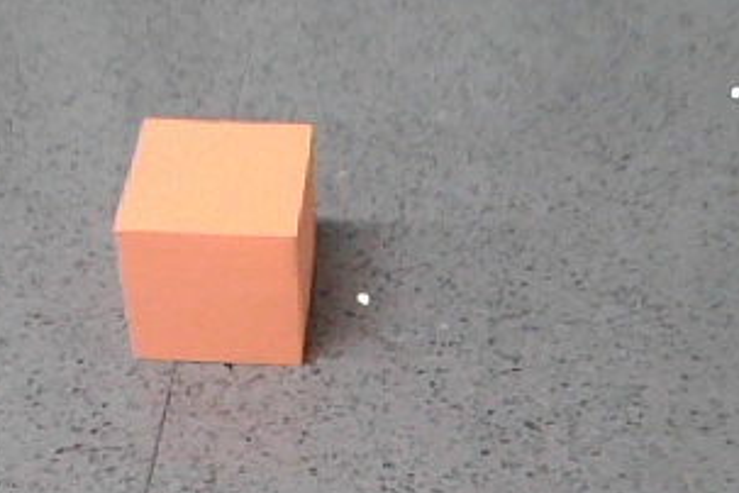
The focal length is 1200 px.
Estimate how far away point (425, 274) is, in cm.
45.4
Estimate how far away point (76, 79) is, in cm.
55.4
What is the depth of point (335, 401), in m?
0.412
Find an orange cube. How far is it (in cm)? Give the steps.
Pixel: (215, 218)
Edge pixels: (210, 359), (219, 120)
Apparent size = √((219 − 210)² + (359 − 120)²) = 239 px
True size ≈ 8.4 cm
Distance = focal length × true size / apparent size = 1200 × 8.4 / 239 = 42.2 cm
